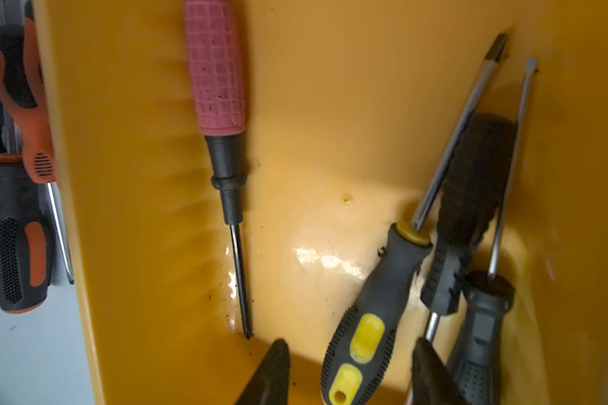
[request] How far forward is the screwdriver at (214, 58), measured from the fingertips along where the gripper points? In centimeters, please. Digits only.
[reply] 7.1
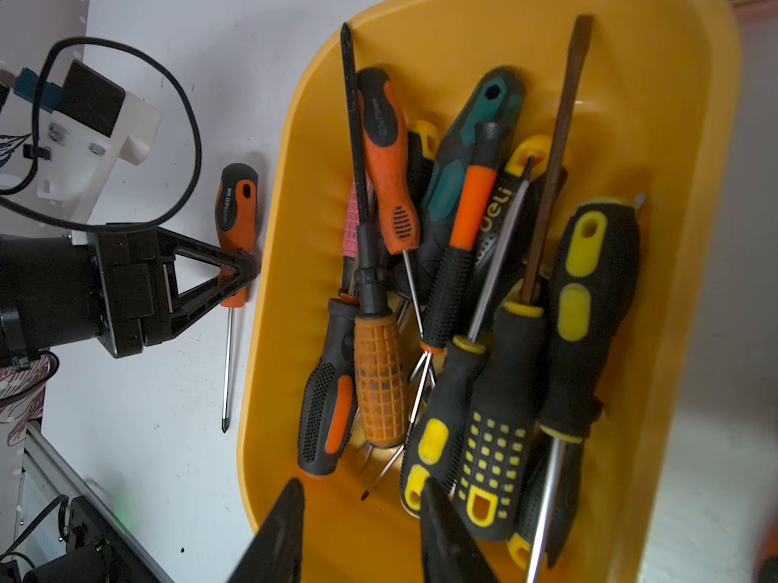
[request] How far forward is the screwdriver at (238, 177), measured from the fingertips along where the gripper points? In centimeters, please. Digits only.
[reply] 19.0
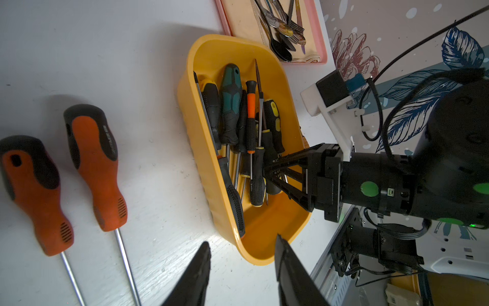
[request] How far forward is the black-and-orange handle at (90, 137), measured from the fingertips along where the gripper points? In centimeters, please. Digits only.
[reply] 6.2
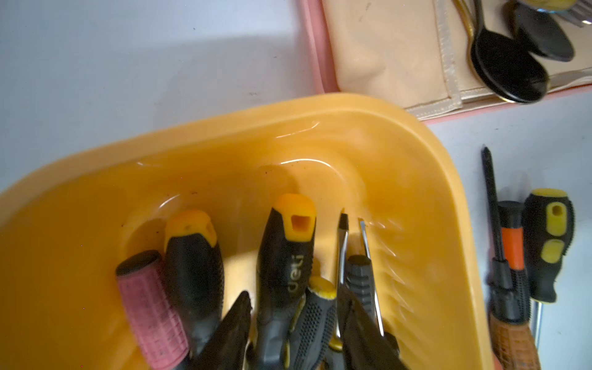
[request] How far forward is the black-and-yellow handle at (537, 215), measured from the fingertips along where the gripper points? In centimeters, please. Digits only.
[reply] 6.0
